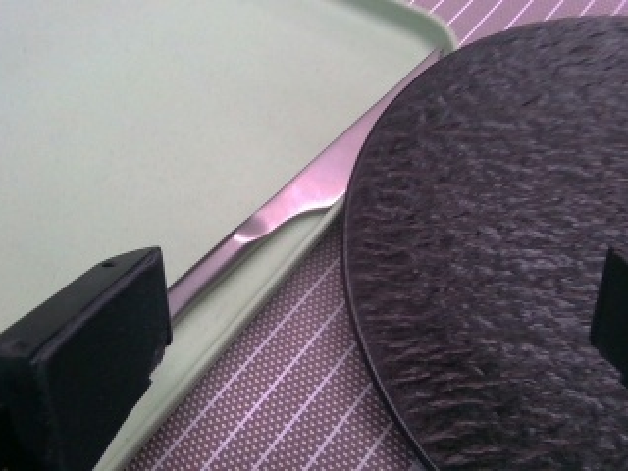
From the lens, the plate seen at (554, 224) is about one hundred forty-nine millimetres away.
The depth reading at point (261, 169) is one hundred ninety millimetres.
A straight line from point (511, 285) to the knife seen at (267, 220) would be ninety-four millimetres long.
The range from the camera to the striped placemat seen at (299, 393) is one hundred forty-seven millimetres.
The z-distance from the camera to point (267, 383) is one hundred fifty millimetres.
